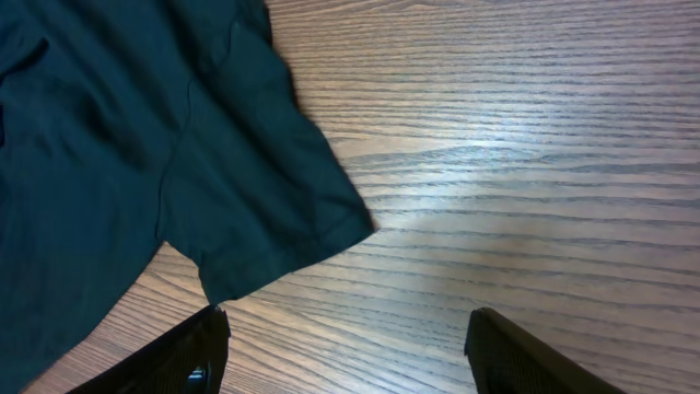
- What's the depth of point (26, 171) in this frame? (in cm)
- roughly 34.8 cm
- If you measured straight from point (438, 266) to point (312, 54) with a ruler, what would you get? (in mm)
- roughly 159 mm
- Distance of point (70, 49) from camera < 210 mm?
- no
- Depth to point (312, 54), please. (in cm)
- roughly 23.7 cm
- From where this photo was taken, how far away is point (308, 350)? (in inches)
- roughly 9.4 in
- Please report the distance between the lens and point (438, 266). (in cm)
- roughly 20.8 cm
